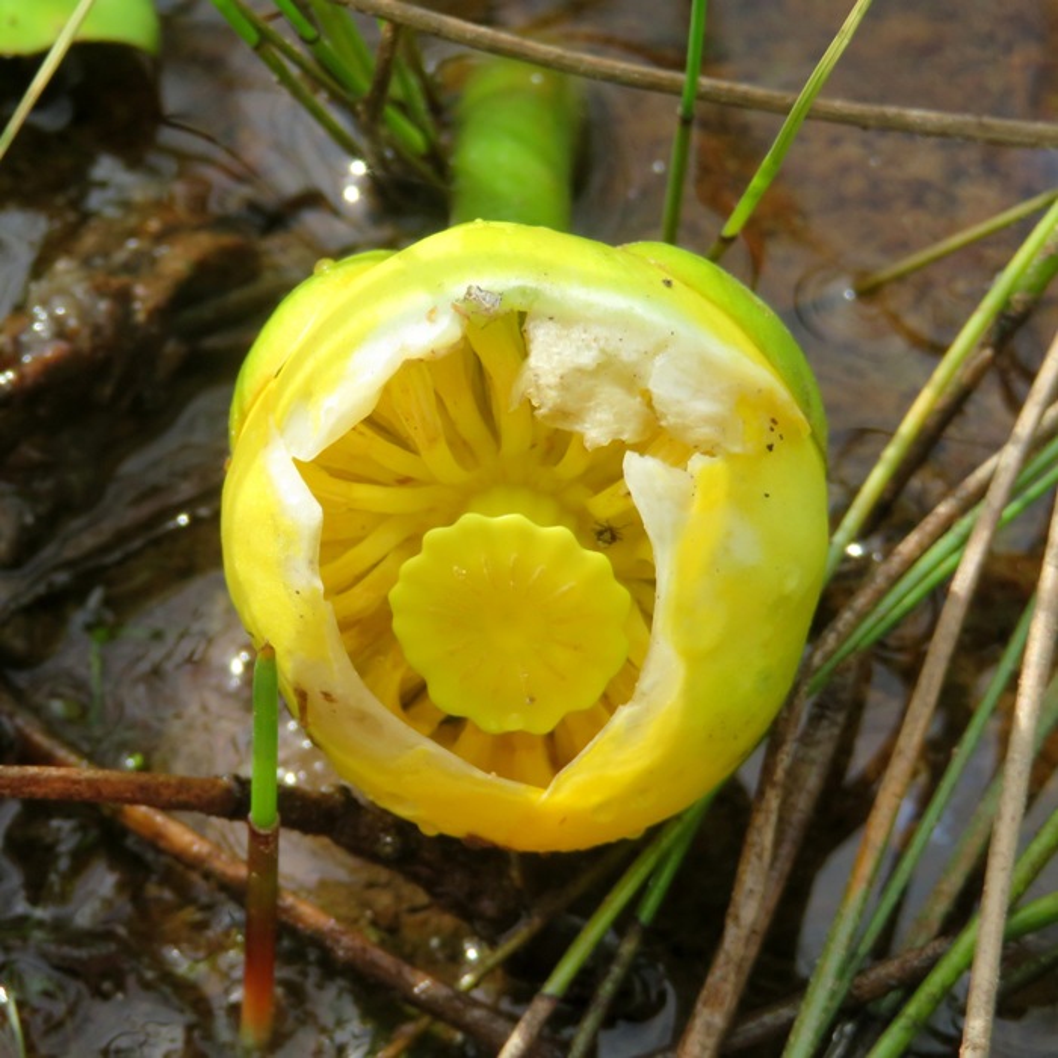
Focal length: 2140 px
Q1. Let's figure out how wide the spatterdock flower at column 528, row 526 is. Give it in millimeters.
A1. I'd estimate 35mm.

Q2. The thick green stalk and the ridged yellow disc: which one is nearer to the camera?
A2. Pretty sure it's the ridged yellow disc.

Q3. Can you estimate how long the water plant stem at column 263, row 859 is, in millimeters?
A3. That's around 23mm.

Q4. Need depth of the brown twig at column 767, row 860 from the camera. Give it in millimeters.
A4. 129mm, roughly.

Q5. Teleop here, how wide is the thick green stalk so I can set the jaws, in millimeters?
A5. 9mm wide.

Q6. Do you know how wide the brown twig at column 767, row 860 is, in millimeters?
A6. Maybe 3mm.

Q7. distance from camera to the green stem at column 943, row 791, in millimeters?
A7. Close to 132mm.

